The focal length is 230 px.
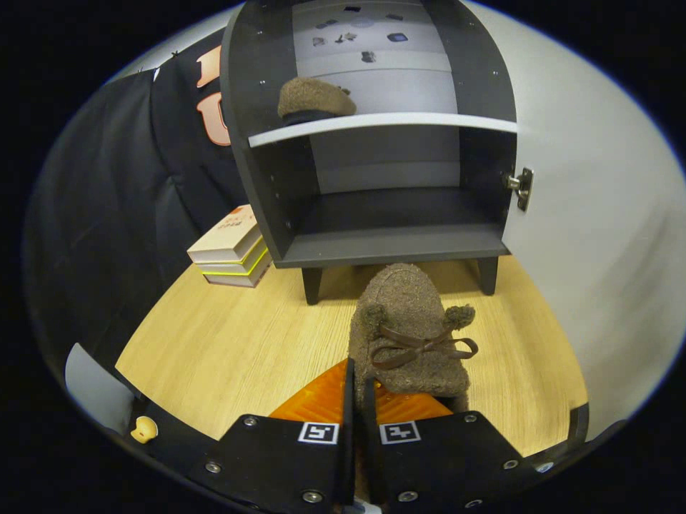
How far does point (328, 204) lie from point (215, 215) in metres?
0.60

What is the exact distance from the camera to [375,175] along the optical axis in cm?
51.3

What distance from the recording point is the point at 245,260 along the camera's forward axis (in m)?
0.45

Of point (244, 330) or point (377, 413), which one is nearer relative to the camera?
point (377, 413)

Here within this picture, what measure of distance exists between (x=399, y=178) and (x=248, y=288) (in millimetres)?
444

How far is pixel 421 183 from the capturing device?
1.669 feet

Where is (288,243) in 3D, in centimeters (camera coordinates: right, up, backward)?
(-8.4, 2.4, -35.4)

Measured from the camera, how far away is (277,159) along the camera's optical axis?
31.8 cm

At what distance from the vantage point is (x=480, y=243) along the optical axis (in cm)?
28.6

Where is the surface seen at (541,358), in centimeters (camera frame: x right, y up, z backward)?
(27.5, -16.1, -20.6)

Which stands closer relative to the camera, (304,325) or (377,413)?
(377,413)

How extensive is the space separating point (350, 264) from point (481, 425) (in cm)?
27.4

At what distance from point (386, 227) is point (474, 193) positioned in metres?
0.22

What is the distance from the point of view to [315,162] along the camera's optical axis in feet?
1.65

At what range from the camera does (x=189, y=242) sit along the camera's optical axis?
868 millimetres

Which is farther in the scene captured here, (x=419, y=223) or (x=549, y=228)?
(x=419, y=223)

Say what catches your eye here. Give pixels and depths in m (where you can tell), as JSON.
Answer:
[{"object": "fuzzy slipper-like shoe", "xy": [409, 332]}, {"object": "wooden floor", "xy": [229, 350], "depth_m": 0.335}, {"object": "dark shoe cabinet", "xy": [386, 246], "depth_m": 0.318}]

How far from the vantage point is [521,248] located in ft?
0.74
